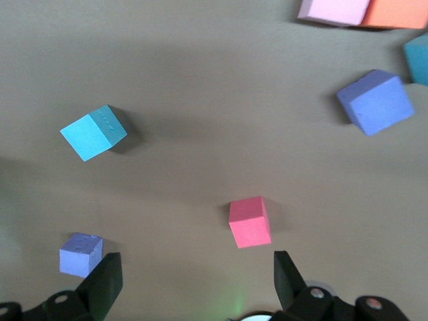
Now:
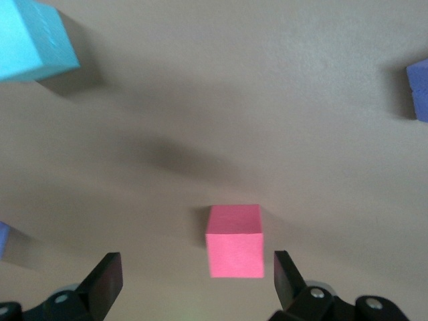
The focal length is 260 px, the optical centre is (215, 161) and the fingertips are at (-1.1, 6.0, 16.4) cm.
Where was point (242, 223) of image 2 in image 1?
[251, 211]
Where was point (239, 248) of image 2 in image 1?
[251, 228]
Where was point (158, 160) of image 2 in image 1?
[189, 180]
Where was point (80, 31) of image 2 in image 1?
[124, 113]
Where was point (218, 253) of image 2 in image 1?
[239, 233]
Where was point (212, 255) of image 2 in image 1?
[236, 235]
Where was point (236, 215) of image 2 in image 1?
[247, 206]
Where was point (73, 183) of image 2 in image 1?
[138, 205]
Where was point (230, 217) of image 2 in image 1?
[243, 208]
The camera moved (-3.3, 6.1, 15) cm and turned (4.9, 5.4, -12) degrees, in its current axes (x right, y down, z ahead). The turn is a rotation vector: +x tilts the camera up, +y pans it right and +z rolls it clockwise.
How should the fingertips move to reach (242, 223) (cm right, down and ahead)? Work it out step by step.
Same point in image 1: (251, 211)
Lens distortion: small
Corrected for the turn = (251, 211) rotated by (-4.9, -5.4, 12) degrees = (213, 238)
Parallax in x = 213 - 242 = -29 px
Pixels from centre = 213 - 215 = -2 px
Depth = (focal length · move right - pixels from centre · move ahead) / parallax = (260 · (-3.3) - (-2) · 15) / (-29) = (-858 - (-30)) / (-29) = -828 / (-29) = 28.6 cm
Right of the camera = (x - centre x) · depth / focal length = (242 - 215) · 28.6 / 260 = 3.0 cm
Down from the camera = (y - centre y) · depth / focal length = (223 - 161) · 28.6 / 260 = 6.8 cm
From the fingertips = (right, down, depth) - fingertips = (3.0, 6.8, 28.6) - (-1.1, 6.0, 16.4) = (4.1, 0.8, 12.2) cm
Would the fingertips close on that exact spot? no
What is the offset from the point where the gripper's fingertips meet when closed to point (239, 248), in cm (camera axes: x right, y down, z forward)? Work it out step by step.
Same point in image 1: (251, 228)
Lens distortion: small
Corrected for the turn = (251, 228) rotated by (-4.9, -5.4, 12) degrees = (210, 255)
Parallax in x = 210 - 239 = -29 px
Pixels from centre = 210 - 215 = -5 px
Depth = (focal length · move right - pixels from centre · move ahead) / parallax = (260 · (-3.3) - (-5) · 15) / (-29) = (-858 - (-75)) / (-29) = -783 / (-29) = 27.0 cm
Right of the camera = (x - centre x) · depth / focal length = (239 - 215) · 27.0 / 260 = 2.5 cm
Down from the camera = (y - centre y) · depth / focal length = (248 - 161) · 27.0 / 260 = 9.0 cm
From the fingertips = (right, down, depth) - fingertips = (2.5, 9.0, 27.0) - (-1.1, 6.0, 16.4) = (3.6, 3.0, 10.6) cm
Would the fingertips close on that exact spot? no
